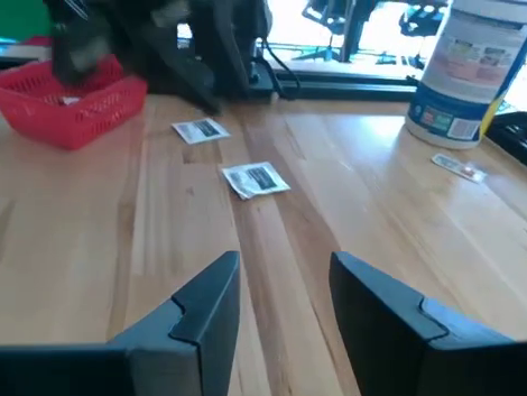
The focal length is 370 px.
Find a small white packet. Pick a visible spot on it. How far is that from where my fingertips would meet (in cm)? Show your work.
Where the fingertips would meet: pixel (291, 265), depth ≈ 10.9 cm
Small white packet: pixel (255, 180), depth ≈ 38.5 cm
Forward = object depth - fingertip depth = 38.5 - 10.9 = 27.6 cm
Right of the fingertips ≈ -1.2 cm
Down from the fingertips ≈ -4.3 cm
Distance = sqrt(forward^2 + right^2 + down^2) = sqrt(27.6^2 + (-1.2)^2 + (-4.3)^2) = 28.0 cm
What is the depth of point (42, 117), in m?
0.367
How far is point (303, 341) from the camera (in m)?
0.247
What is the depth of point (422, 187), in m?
0.412
